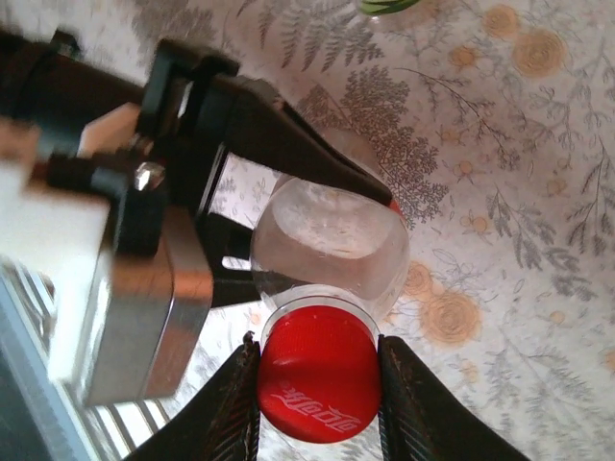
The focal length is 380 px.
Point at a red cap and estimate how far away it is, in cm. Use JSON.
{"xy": [317, 370], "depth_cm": 8.2}
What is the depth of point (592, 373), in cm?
27.2
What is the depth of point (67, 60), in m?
0.134
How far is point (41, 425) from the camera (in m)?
0.367
